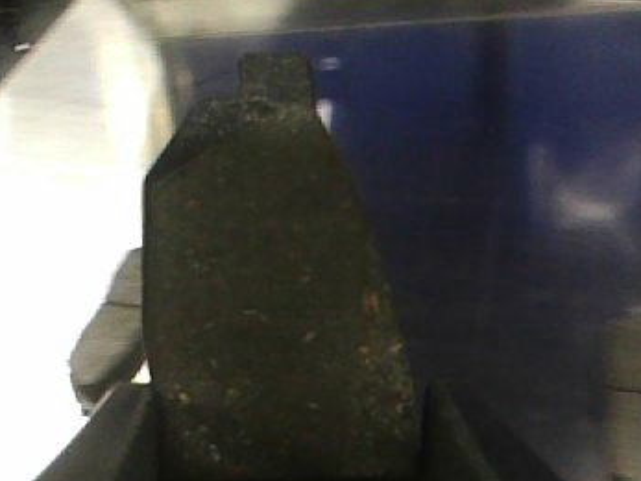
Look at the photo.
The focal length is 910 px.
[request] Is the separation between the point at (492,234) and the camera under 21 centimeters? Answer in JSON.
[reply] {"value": false}
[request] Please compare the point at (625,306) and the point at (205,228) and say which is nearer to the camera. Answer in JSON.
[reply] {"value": "point at (205,228)"}
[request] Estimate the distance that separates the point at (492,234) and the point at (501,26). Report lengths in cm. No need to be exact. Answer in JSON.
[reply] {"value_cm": 22}
